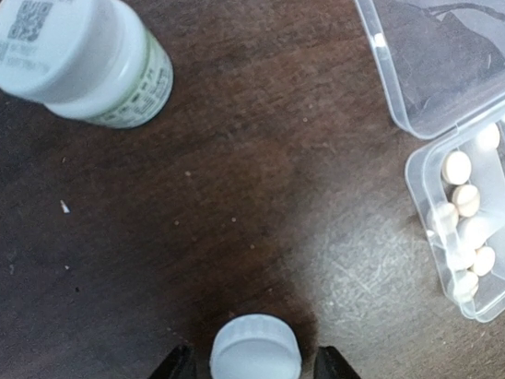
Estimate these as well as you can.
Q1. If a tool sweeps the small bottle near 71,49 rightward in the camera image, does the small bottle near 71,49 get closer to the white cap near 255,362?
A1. yes

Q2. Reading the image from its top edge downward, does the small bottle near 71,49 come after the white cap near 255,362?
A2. no

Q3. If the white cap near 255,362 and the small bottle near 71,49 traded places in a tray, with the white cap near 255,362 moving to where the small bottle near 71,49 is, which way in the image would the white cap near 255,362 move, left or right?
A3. left

